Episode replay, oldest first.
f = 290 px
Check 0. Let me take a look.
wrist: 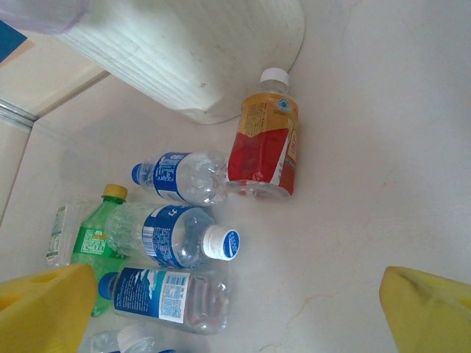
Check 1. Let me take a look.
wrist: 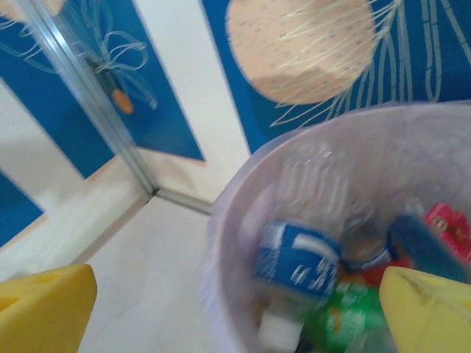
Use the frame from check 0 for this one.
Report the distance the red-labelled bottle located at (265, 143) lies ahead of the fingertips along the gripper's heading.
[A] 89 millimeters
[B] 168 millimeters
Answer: [B] 168 millimeters
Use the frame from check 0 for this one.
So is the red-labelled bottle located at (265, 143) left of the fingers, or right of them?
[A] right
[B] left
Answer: [A] right
